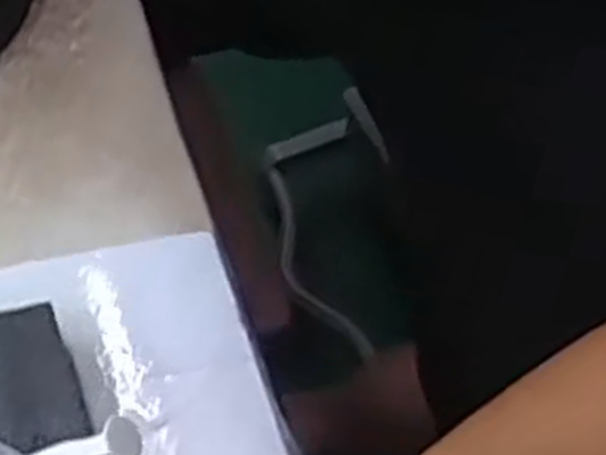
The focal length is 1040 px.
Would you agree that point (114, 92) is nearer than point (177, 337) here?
No

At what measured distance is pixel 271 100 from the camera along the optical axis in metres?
1.343

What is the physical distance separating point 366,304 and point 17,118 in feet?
2.918

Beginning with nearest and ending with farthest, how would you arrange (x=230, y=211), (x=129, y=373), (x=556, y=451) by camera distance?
(x=556, y=451), (x=129, y=373), (x=230, y=211)

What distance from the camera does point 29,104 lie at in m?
0.572

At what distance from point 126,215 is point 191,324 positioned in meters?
0.074

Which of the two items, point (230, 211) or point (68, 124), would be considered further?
point (230, 211)

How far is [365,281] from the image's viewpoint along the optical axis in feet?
4.621

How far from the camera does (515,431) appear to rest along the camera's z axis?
15.78 inches

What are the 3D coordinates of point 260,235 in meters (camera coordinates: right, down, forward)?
(-0.056, 0.011, 1.379)

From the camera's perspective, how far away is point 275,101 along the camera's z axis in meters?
1.344

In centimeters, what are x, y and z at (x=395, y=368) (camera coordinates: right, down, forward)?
(8.6, 13.1, 96.5)

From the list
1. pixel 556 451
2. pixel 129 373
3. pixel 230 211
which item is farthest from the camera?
pixel 230 211

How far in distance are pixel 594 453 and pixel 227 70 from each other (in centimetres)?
97.1

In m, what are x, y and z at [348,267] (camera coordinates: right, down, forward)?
(0.060, 0.054, 1.404)

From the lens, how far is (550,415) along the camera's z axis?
0.405 metres

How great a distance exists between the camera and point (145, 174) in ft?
1.787

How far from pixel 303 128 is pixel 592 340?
943mm

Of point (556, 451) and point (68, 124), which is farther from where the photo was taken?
point (68, 124)

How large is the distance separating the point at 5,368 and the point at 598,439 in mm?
245

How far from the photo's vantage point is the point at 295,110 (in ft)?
4.452

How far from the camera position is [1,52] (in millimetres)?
593

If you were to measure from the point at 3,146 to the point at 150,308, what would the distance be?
0.134 metres
